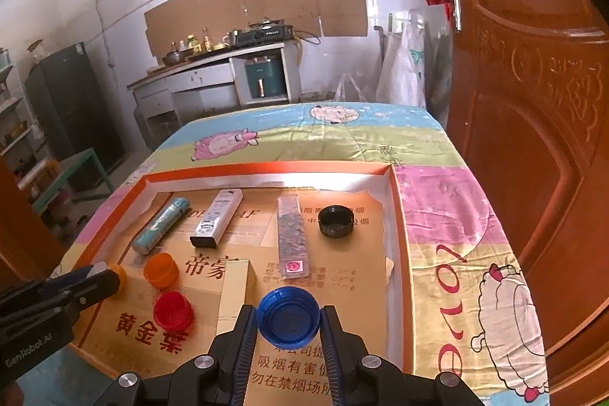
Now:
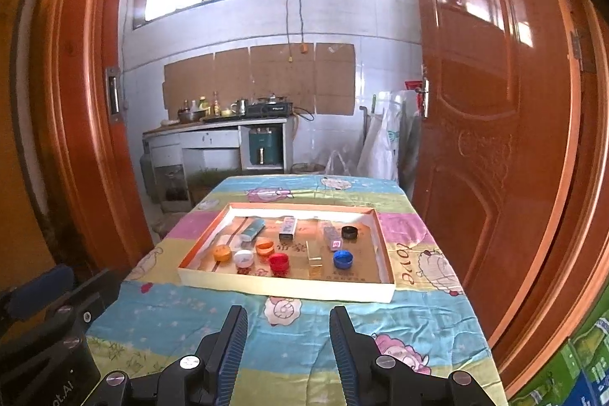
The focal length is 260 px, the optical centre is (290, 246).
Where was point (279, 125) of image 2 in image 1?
[277, 51]
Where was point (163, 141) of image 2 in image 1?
[150, 89]
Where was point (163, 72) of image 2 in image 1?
[144, 20]
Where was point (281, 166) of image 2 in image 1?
[285, 97]
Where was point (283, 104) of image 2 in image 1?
[279, 27]
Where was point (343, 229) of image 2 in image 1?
[323, 216]
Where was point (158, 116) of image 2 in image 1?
[145, 65]
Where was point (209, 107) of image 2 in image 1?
[198, 45]
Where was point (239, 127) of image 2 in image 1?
[230, 60]
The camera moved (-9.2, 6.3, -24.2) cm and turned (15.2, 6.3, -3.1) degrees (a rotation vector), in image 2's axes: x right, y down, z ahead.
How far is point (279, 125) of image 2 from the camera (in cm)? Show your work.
Match in image 1: (277, 51)
Lens distortion: too large to triangulate
Depth: about 172.8 cm
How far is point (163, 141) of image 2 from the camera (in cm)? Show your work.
Match in image 1: (150, 89)
Lens distortion: too large to triangulate
Depth: about 178.2 cm
